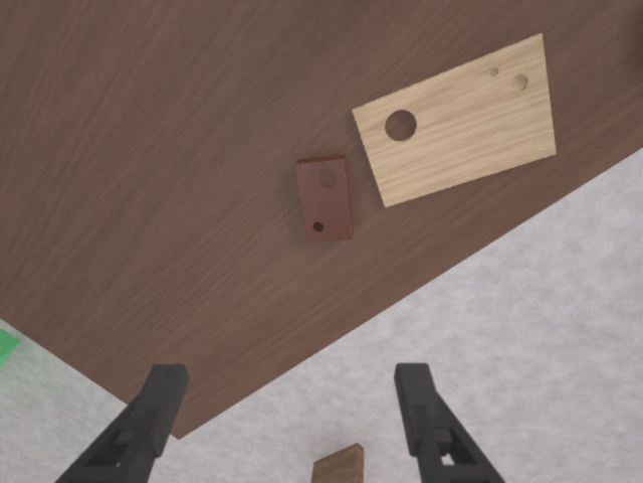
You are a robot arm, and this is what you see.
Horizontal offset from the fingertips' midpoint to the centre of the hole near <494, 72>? About 15.4 centimetres.
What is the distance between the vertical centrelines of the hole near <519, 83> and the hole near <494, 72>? About 2.5 centimetres.
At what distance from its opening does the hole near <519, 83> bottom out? About 0.3 centimetres.
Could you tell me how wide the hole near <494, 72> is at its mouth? About 0.7 centimetres.
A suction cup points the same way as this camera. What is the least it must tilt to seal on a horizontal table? About 28 deg.
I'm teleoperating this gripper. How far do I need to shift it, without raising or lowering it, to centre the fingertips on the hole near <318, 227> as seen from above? About 8.6 centimetres.
